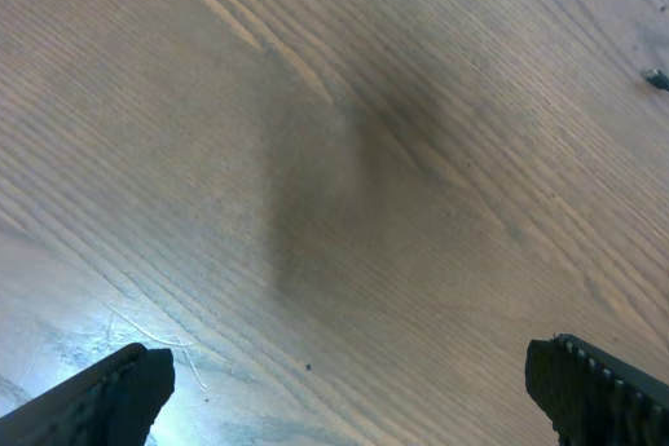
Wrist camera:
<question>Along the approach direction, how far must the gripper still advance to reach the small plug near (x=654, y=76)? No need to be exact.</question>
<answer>33 cm</answer>
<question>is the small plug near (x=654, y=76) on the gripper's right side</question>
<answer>yes</answer>
